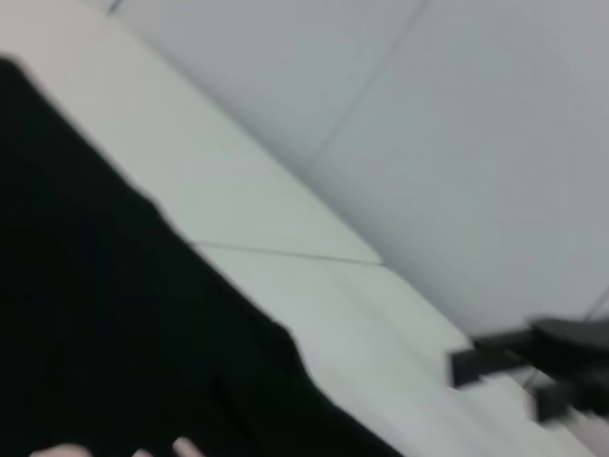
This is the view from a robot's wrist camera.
Compute the depth of the spot at pixel (428, 347) in camera coordinates. Measure in inches. No need to be exact.

Looking through the camera, the spot at pixel (428, 347) is about 33 inches away.

Judging from the image, how far is the spot at pixel (428, 347) from the spot at pixel (97, 50), in inches? No need to be exact.

The straight-line distance between the spot at pixel (428, 347) and the spot at pixel (97, 50) is 20 inches.

Tell me the distance from the viewpoint to the spot at pixel (371, 426). Measure in inches. No need to be exact.

The scene depth at the spot at pixel (371, 426) is 23 inches.

How far off is the spot at pixel (517, 81) from the spot at pixel (326, 79), in inches? No need to be exact.

Between the spot at pixel (326, 79) and the spot at pixel (517, 81), the distance is 9 inches.

What's the depth to the spot at pixel (97, 50), in inches? No need to be exact.

The estimated depth of the spot at pixel (97, 50) from the camera is 39 inches.

How far away does the spot at pixel (494, 242) sit from the point where this was shot, in inches? No need to be exact.

In camera coordinates, the spot at pixel (494, 242) has a depth of 38 inches.

From where this photo was taken, how far away is the spot at pixel (225, 12), in inches? No need to be exact.

From the lens, the spot at pixel (225, 12) is about 44 inches away.

